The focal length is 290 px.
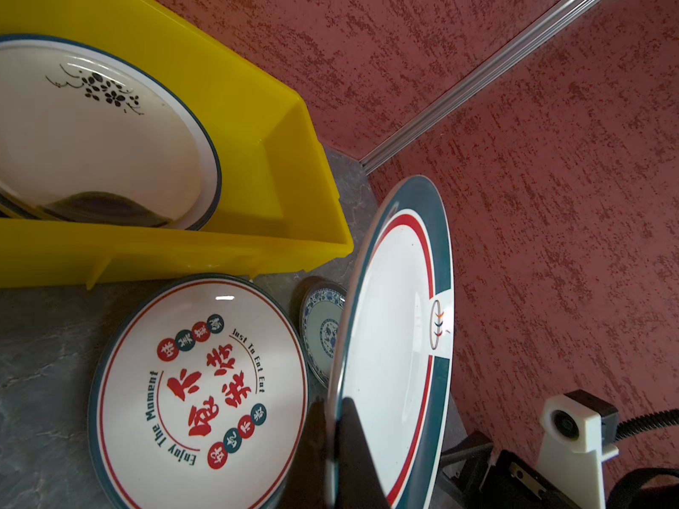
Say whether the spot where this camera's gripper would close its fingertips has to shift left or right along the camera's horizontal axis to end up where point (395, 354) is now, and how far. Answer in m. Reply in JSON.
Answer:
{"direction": "right", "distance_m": 0.036}

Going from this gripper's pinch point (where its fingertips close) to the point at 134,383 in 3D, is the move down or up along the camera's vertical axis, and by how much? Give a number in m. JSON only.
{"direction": "down", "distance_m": 0.043}

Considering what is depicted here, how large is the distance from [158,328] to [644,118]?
2.684 feet

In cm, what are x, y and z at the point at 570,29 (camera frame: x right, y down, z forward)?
(46.7, -42.5, 59.0)

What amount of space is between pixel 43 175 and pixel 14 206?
4.0cm

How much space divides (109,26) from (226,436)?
372 millimetres

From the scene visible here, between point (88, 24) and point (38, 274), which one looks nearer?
point (38, 274)

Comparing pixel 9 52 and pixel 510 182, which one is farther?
pixel 510 182

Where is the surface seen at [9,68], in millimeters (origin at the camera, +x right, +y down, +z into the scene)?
(-239, -125, 198)

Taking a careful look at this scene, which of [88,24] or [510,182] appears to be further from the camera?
[510,182]

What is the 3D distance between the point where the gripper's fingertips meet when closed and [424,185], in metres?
0.112

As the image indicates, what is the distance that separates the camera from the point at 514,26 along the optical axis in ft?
1.929

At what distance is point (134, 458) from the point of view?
0.200m

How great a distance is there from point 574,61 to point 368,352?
2.502 ft

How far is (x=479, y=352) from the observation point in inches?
27.22

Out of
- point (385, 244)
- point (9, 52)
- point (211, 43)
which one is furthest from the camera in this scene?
point (211, 43)

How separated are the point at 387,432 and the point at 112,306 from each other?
0.234 m

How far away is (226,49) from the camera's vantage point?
32.5 centimetres

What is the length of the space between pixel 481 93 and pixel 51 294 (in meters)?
0.822

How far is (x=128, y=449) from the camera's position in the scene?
0.651 feet

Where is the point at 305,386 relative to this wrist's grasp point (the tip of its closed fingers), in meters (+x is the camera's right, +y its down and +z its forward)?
(-0.035, 0.089, 0.230)

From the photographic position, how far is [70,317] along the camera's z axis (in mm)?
211

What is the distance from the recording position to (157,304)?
242 mm

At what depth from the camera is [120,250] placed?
0.172m

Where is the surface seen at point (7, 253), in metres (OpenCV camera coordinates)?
(-0.165, -0.001, 0.137)

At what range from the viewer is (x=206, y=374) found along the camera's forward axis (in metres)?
0.263

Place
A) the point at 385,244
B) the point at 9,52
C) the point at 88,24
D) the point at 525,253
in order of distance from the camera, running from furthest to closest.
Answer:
the point at 525,253, the point at 88,24, the point at 9,52, the point at 385,244
